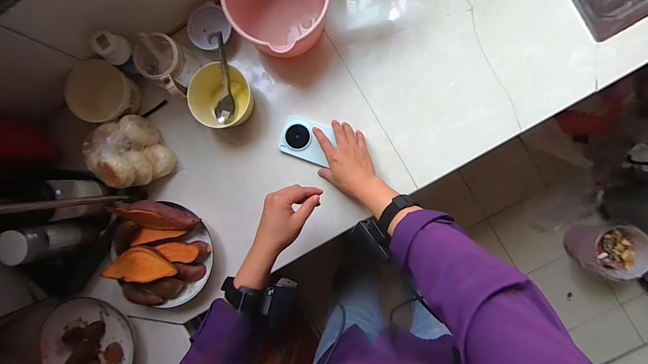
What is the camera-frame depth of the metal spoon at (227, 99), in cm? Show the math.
Edges: (220, 31), (225, 123)
Actual span across the line of sight ≈ 15.8 cm
Span in the image = sqrt((225 - 220)^2 + (123 - 31)^2) = 92 px
Focal length ≈ 290 px
Depth = focal length * actual span / span in the image = 290 * 15.8 / 92 = 49.8 cm
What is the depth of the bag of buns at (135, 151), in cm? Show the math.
Edges: (87, 168), (160, 134)
Actual span across the line of sight ≈ 14.0 cm
Span in the image = sqrt((160 - 87)^2 + (168 - 134)^2) = 81 px
Depth = focal length * actual span / span in the image = 290 * 14.0 / 81 = 50.1 cm
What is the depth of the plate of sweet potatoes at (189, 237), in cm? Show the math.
Edges: (114, 238), (175, 307)
Actual span across the line of sight ≈ 16.2 cm
Span in the image = sqrt((175 - 114)^2 + (307 - 238)^2) = 92 px
Depth = focal length * actual span / span in the image = 290 * 16.2 / 92 = 51.1 cm
